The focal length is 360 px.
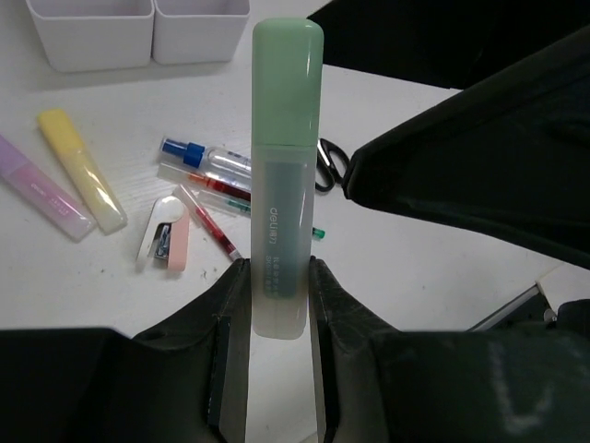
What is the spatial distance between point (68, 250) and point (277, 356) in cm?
21.2

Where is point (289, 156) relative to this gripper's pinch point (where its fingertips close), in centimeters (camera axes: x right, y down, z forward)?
(0.3, -4.0, -2.5)

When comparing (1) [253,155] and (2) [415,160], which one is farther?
(1) [253,155]

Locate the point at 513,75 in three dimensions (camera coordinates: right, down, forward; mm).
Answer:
(37, -26, 61)

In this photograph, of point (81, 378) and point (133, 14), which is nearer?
point (81, 378)

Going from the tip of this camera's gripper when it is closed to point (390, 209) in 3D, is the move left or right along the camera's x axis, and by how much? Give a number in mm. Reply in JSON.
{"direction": "right", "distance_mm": 25}

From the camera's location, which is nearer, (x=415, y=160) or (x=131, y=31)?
(x=415, y=160)

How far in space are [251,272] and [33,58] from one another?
0.351 meters

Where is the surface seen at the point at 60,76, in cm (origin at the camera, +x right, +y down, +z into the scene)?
(-22.6, -14.3, 34.0)

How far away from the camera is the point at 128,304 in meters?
0.314

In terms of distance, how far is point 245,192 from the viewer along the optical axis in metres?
0.375

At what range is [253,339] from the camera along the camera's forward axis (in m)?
0.350

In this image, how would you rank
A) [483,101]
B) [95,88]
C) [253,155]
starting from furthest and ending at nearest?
[95,88] > [253,155] > [483,101]

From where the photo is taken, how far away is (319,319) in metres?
0.086

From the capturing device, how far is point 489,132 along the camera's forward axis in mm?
64

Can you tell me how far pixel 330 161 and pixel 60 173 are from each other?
0.276 meters

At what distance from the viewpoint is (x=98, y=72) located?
0.355 m

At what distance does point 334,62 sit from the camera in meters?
0.145

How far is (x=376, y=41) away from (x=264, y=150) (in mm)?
65

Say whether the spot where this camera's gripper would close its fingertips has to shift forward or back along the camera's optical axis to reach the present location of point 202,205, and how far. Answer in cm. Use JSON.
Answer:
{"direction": "forward", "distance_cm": 21.0}

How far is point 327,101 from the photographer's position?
463 mm

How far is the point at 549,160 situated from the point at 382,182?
1.24 inches

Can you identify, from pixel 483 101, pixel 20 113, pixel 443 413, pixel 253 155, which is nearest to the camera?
pixel 443 413

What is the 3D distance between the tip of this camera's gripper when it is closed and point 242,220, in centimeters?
23.3

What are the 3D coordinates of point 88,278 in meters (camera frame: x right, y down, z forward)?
(-0.180, 0.044, 0.306)

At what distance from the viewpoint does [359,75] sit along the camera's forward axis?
0.498 meters

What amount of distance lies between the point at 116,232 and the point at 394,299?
1.003 ft
